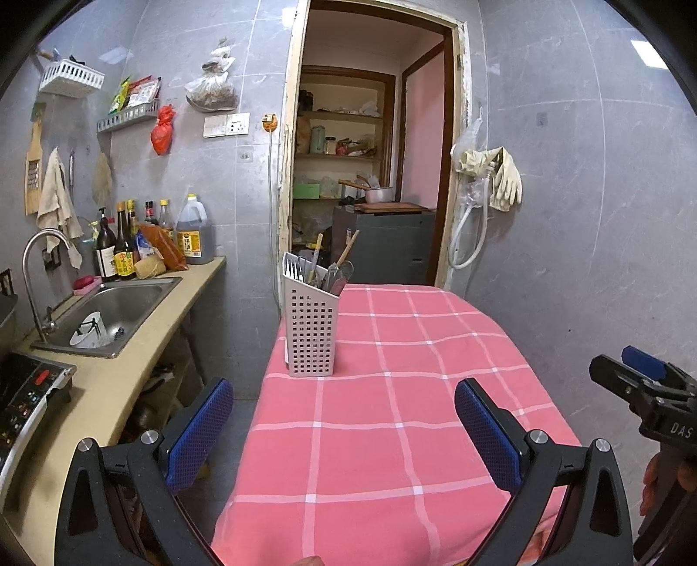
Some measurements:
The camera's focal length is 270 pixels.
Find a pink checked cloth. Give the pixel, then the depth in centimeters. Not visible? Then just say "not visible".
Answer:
(392, 413), 33.3 centimetres
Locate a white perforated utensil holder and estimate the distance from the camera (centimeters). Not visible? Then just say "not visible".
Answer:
(310, 331), 37.3 centimetres
